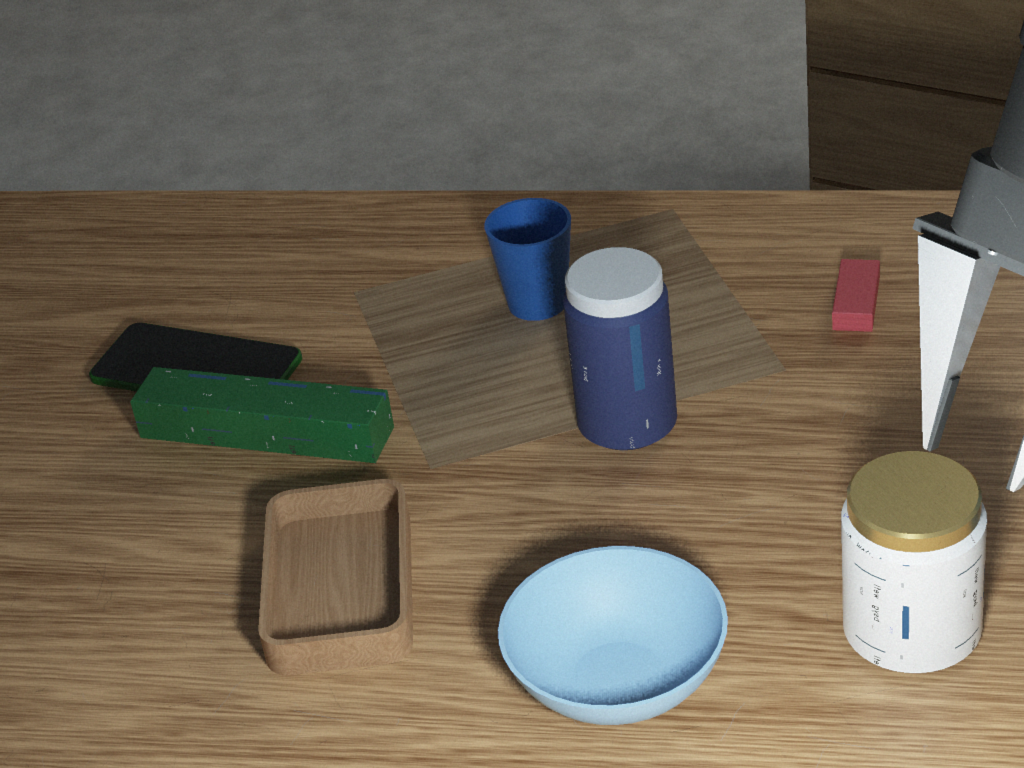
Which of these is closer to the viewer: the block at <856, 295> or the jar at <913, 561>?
jar

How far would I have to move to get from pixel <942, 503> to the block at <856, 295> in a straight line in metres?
0.37

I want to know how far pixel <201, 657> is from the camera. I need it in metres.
1.37

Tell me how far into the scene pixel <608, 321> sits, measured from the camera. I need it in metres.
1.42

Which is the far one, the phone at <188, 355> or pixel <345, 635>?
phone at <188, 355>

